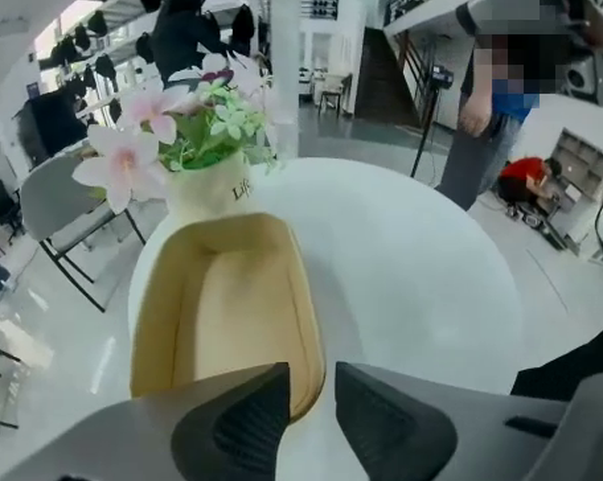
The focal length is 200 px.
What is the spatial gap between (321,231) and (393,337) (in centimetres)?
20.7

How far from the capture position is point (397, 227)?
1.143 feet

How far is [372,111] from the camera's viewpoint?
3181 millimetres

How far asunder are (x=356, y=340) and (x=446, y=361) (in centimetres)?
12.6

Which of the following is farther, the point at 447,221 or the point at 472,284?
the point at 447,221

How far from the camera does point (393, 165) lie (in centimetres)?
192.8

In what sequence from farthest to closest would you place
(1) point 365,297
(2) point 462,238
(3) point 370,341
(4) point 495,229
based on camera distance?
(4) point 495,229 → (2) point 462,238 → (1) point 365,297 → (3) point 370,341

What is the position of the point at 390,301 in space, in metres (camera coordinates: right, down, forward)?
(0.126, 0.086, 0.258)

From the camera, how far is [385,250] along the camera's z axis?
31.7 cm

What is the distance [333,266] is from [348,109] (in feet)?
12.93

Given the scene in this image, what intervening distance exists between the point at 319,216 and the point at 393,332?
23.9 cm

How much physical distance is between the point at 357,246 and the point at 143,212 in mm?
2084

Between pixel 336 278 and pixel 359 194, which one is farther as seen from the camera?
pixel 359 194

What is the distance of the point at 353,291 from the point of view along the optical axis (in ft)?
0.90

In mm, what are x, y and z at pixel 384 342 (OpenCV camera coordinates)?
(105, 129, 221)

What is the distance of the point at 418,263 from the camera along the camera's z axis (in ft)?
0.97

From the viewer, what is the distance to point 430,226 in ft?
1.13

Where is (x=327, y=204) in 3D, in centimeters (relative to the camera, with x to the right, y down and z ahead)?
(5.1, -7.4, 39.9)

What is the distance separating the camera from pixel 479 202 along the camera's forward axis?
173.7 cm

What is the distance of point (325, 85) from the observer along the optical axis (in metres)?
3.14

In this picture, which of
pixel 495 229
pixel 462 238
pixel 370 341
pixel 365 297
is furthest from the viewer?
pixel 495 229

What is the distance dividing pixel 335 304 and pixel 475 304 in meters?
0.22

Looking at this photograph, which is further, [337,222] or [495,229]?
[495,229]
